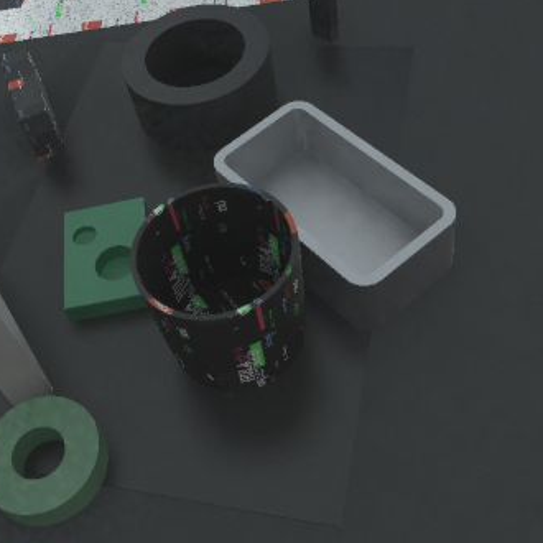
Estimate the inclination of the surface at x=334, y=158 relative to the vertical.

1 degree

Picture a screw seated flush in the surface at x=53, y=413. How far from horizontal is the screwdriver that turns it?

90 degrees

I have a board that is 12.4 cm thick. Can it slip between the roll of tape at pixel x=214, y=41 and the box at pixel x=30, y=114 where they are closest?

No

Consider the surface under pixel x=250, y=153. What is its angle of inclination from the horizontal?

90 degrees

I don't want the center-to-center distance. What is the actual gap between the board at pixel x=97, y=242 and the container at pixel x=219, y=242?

1.7 cm

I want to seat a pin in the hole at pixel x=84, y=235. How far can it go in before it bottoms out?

0.6 cm

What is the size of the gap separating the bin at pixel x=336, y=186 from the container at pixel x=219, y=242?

0.8 cm

